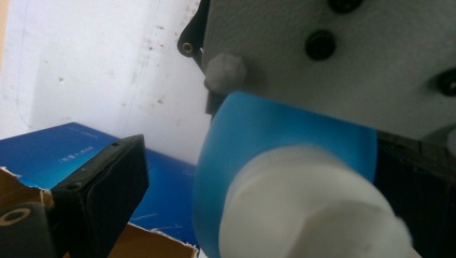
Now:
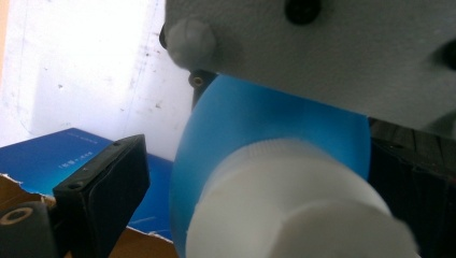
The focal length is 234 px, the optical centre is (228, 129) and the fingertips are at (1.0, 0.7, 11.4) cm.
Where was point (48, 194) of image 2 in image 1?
[48, 188]
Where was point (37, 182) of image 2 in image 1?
[35, 175]
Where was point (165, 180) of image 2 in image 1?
[167, 177]
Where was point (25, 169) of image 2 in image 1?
[23, 162]
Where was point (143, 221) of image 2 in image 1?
[145, 218]
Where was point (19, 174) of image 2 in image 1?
[18, 168]
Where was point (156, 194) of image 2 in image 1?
[158, 190]
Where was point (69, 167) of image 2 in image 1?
[69, 162]
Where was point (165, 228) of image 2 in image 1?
[167, 225]
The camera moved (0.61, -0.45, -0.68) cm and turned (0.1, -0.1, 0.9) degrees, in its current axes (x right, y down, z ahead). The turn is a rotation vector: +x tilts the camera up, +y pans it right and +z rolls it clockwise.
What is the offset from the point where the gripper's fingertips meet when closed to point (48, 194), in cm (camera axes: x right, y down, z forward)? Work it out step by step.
Match in image 1: (48, 188)
Lens distortion: small
With the camera's turn undone = (48, 188) rotated by (-0.1, 0.1, -0.9) degrees = (50, 191)
Disparity in y = 191 − 194 = -3 px, too small to triangulate
Depth ≈ 21.9 cm
Right of the camera ≈ -17.0 cm
Down from the camera ≈ 6.1 cm
From the fingertips = (right, down, depth) − fingertips = (-17.0, 6.1, 21.9) − (1.0, 0.7, 11.4) = (-18.0, 5.4, 10.5) cm
Between the fingers? no
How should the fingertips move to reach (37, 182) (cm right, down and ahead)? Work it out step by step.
Match in image 1: (35, 175)
Lens distortion: small
With the camera's turn undone = (35, 175) rotated by (-0.1, 0.1, -0.9) degrees = (36, 178)
Disparity in y = 178 − 182 = -4 px, too small to triangulate
Depth ≈ 22.8 cm
Right of the camera ≈ -18.8 cm
Down from the camera ≈ 5.2 cm
From the fingertips = (right, down, depth) − fingertips = (-18.8, 5.2, 22.8) − (1.0, 0.7, 11.4) = (-19.8, 4.5, 11.4) cm
Between the fingers? no
